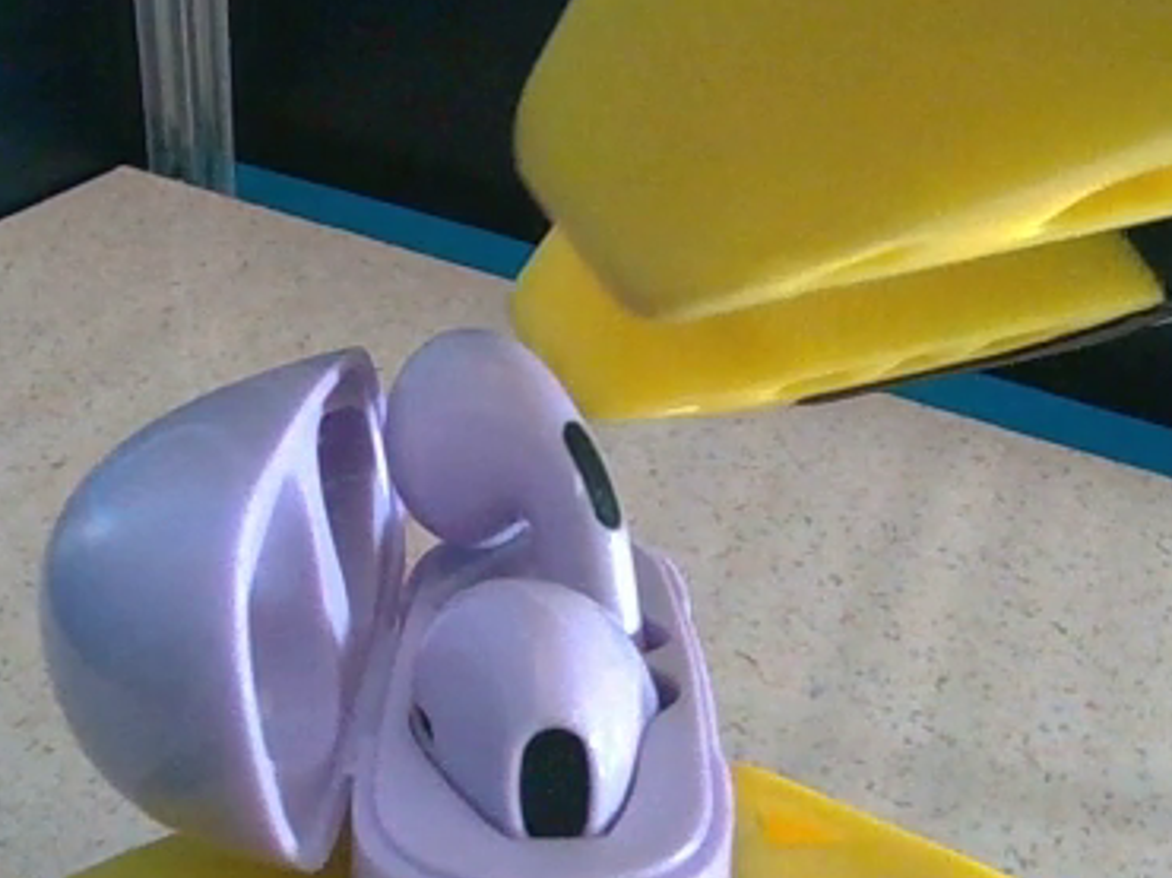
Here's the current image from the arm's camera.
**Question:** narrower than 3cm, the lid? (Y/N)
**Answer:** Y.

**Question:** How far back from the lens is the lid? Roughly is fine. Reply in plain English.
**Answer:** 6cm, roughly.

